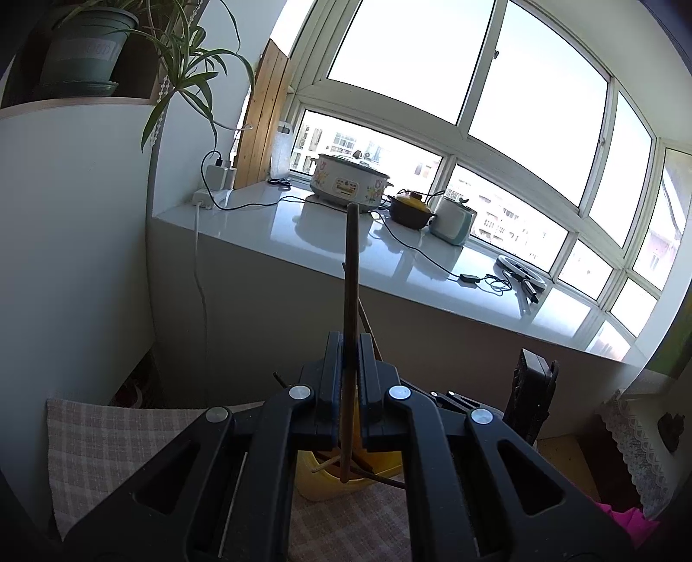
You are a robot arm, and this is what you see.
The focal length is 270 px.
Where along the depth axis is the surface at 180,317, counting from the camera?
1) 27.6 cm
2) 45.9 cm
2) 45.9 cm
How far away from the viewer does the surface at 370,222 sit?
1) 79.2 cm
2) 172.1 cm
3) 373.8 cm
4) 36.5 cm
1) 79.2 cm
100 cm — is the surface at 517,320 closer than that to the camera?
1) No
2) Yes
2) Yes
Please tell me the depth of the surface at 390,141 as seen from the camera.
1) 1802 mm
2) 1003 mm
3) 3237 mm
2) 1003 mm
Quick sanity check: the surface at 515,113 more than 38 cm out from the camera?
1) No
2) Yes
2) Yes
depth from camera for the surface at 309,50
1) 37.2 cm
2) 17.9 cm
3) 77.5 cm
3) 77.5 cm
